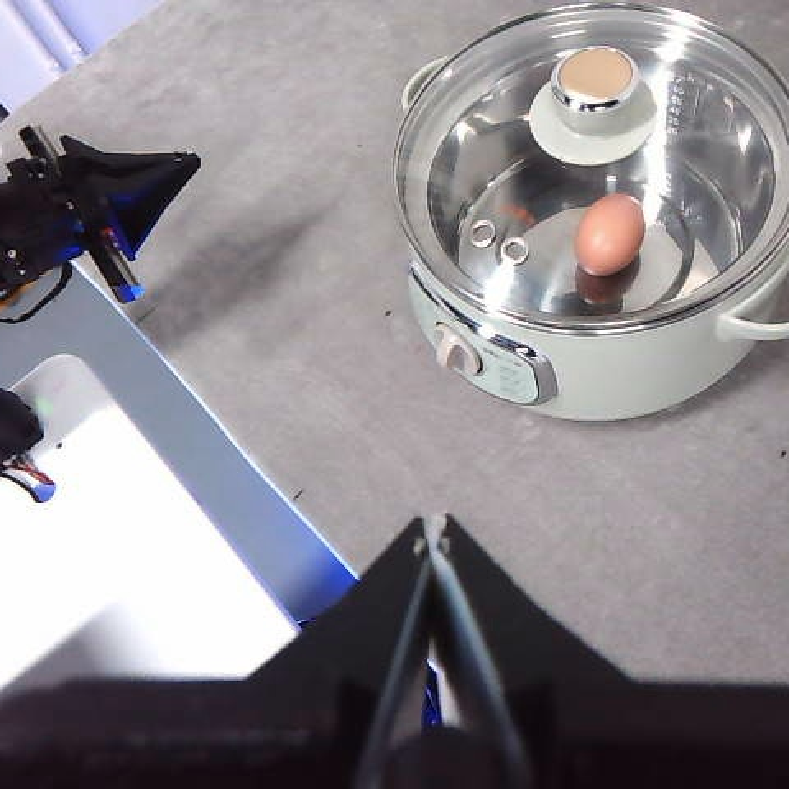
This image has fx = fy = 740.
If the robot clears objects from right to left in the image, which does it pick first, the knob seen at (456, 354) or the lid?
the lid
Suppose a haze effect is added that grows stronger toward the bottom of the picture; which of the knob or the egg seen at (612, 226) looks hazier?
the knob
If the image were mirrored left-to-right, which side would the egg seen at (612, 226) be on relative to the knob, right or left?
left
